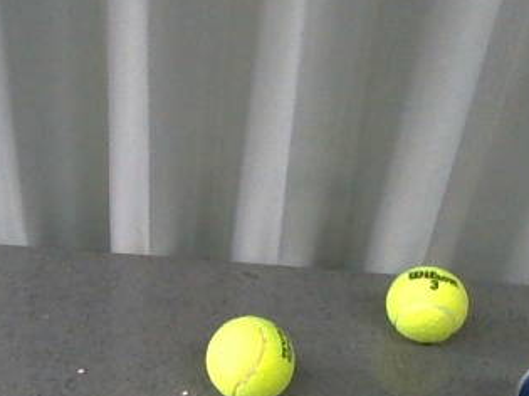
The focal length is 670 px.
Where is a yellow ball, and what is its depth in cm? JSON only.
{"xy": [429, 296], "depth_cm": 57.9}
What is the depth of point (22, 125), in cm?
65.5
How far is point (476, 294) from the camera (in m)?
0.693
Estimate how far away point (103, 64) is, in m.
0.625
